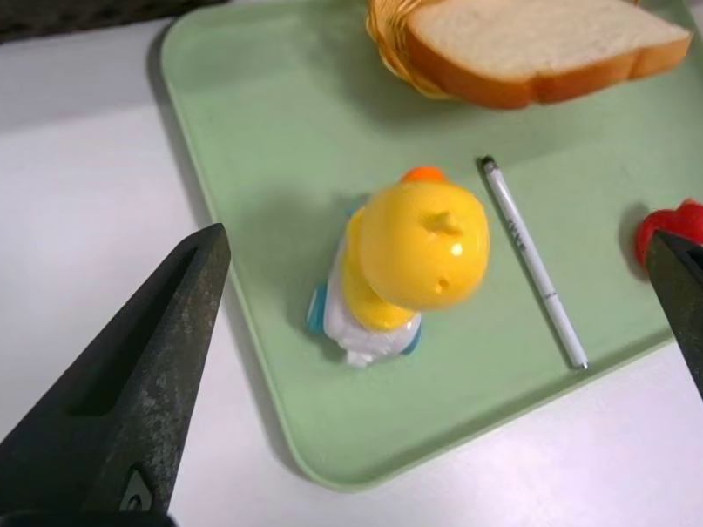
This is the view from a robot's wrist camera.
Question: From the camera, how far is the spot at (368, 102)? Reply in plain English.
Answer: Looks like 13.2 in.

Question: Distance, the spot at (259, 177) to the spot at (153, 462)? Reply in plain English.
Answer: About 9.4 in apart.

Question: Could you tell me how far apart the spot at (19, 263) and the spot at (99, 155) really are? Reply in plain English.
Answer: Approximately 2.6 in.

Question: Which has the larger depth value, the spot at (153, 462) or the spot at (281, 462)? Reply in plain English.
Answer: I think the spot at (281, 462).

Question: Report the point-to-point distance between the spot at (281, 462) and the spot at (368, 102). Reply in plain English.
Answer: My estimate is 8.2 in.

Question: How far is the spot at (19, 263) from where the picture was taken? Reply in plain English.
Answer: The camera is 10.8 in from the spot at (19, 263).

